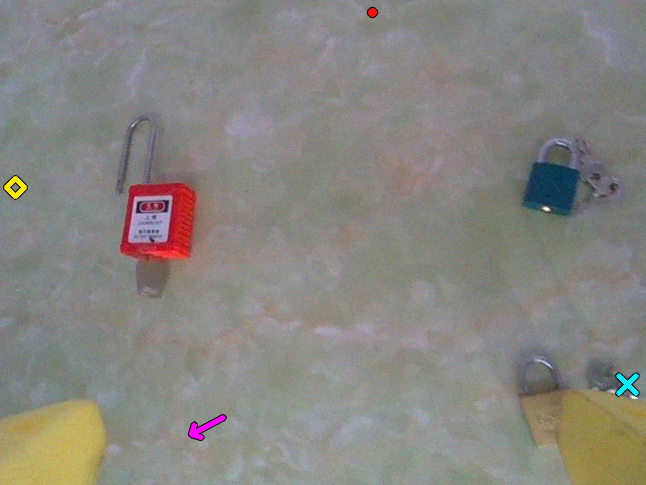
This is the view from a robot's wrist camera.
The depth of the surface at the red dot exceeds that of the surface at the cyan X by 8.1 cm.
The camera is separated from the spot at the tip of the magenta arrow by 26.6 cm.
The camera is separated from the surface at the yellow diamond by 33.7 cm.
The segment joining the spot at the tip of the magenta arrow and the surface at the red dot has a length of 29.4 cm.
